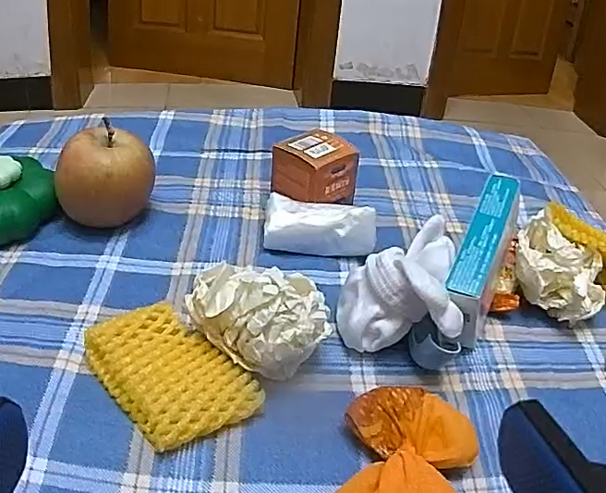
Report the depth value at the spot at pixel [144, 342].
10.5 inches

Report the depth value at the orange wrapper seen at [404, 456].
9.0 inches

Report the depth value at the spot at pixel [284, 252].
14.4 inches

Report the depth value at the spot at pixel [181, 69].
84.9 inches

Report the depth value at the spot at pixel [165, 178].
16.8 inches

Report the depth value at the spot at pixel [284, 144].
15.2 inches

